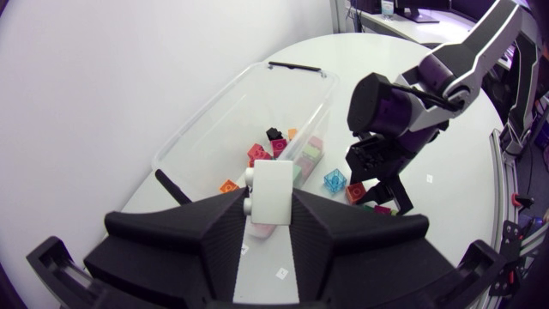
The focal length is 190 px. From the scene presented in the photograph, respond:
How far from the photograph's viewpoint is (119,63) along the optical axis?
356 mm

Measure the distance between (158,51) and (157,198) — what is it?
0.396m

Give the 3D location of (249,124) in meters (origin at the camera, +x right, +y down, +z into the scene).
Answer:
(-0.036, -0.033, 0.403)

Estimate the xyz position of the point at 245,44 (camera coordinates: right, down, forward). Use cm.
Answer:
(-8.0, -36.9, 68.3)

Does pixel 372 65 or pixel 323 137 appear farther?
pixel 372 65

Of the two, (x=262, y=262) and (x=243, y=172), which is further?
(x=243, y=172)

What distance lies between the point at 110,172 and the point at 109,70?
0.270m

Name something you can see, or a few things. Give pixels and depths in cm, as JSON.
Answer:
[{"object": "brick", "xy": [272, 190], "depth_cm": 9.0}, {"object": "container", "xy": [215, 121], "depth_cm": 33.9}]

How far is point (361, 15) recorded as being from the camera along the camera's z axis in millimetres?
1009

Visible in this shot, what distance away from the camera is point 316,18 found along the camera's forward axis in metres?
1.021

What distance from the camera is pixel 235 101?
36.0cm

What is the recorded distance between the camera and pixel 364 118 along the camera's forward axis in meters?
0.177

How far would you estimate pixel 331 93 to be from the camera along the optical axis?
0.260 meters

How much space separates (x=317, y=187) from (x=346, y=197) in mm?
60

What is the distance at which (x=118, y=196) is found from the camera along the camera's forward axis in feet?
1.432

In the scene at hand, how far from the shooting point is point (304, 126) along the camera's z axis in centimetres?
23.1

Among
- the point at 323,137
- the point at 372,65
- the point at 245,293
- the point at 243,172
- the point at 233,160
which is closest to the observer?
the point at 245,293

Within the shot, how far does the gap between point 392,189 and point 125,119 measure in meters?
0.597
